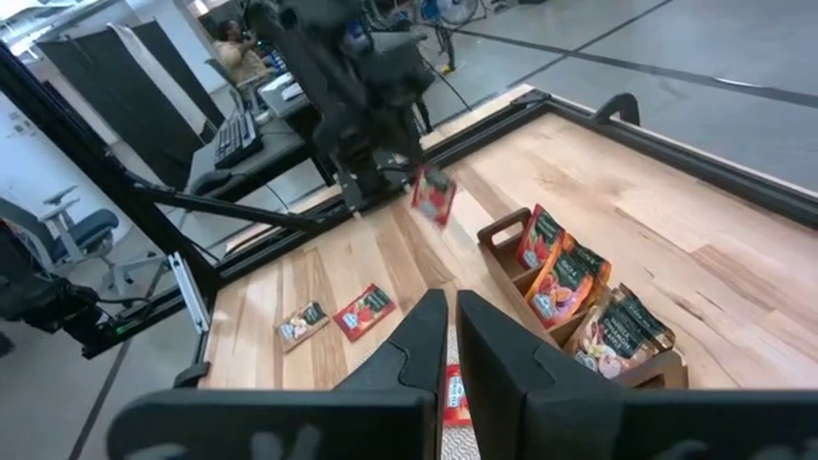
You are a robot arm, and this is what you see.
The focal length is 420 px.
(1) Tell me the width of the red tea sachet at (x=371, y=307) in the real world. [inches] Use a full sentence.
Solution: Edge to edge, the red tea sachet at (x=371, y=307) spans 2.9 in.
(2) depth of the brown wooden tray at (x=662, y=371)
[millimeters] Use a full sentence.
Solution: From the lens, the brown wooden tray at (x=662, y=371) is about 298 mm away.
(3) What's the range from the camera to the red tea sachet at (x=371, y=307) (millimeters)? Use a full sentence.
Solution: The estimated depth of the red tea sachet at (x=371, y=307) from the camera is 569 mm.
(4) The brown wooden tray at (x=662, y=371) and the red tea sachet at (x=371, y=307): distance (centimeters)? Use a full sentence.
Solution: The segment joining the brown wooden tray at (x=662, y=371) and the red tea sachet at (x=371, y=307) has a length of 36.0 cm.
